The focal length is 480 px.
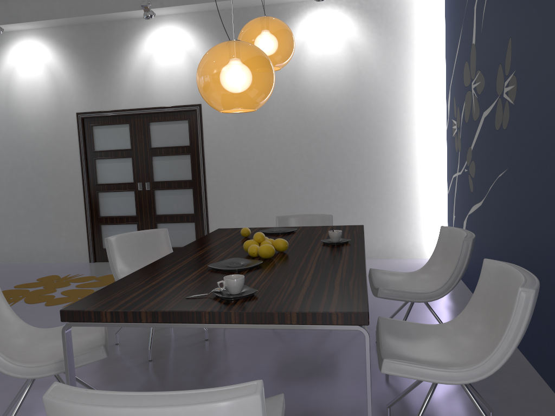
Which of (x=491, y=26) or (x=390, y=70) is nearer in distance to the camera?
(x=491, y=26)

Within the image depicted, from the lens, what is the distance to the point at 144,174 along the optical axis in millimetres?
6437

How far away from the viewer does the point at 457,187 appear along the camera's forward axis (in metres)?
4.93

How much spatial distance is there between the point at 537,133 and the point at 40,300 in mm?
4604

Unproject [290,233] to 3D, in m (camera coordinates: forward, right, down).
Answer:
(3.36, 0.09, 0.18)

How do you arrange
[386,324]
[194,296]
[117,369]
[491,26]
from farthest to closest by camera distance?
[491,26]
[117,369]
[386,324]
[194,296]

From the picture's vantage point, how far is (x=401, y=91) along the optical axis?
18.9 feet

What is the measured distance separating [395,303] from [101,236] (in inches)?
168

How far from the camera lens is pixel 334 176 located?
6.00m

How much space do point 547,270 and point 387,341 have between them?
3.61 feet

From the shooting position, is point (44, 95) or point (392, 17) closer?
point (392, 17)

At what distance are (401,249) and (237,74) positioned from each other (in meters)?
4.43

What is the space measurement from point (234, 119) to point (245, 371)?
3.83 meters

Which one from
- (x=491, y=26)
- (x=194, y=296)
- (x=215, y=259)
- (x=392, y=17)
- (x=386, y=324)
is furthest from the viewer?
(x=392, y=17)

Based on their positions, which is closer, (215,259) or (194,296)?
(194,296)

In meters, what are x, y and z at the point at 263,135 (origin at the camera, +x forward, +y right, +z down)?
(6.09, -0.18, -0.92)

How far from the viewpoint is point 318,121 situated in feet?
19.5

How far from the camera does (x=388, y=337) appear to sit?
2151 millimetres

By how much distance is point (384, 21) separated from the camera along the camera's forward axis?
18.7ft

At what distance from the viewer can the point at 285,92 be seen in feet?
19.6

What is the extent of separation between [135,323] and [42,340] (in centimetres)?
93

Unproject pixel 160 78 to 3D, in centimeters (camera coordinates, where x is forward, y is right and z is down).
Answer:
(624, -152, -168)

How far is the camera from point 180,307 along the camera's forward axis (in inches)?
68.4
